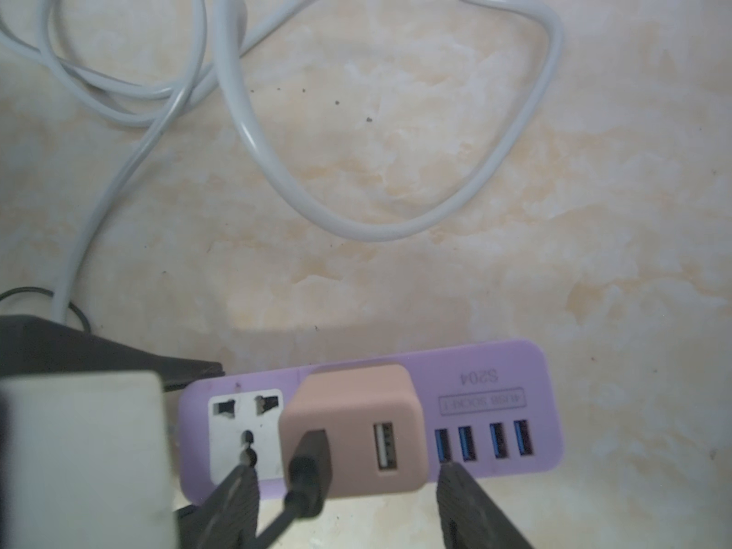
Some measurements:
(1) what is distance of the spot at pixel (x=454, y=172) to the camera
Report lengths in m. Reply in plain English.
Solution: Its depth is about 0.17 m.
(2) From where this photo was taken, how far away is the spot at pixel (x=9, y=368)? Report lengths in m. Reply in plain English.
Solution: The depth is 0.08 m.
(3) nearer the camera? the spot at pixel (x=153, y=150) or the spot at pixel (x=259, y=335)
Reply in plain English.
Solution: The spot at pixel (x=259, y=335).
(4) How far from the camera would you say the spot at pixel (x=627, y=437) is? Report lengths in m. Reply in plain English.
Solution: I'd say 0.15 m.
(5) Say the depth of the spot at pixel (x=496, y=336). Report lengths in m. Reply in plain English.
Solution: About 0.16 m.
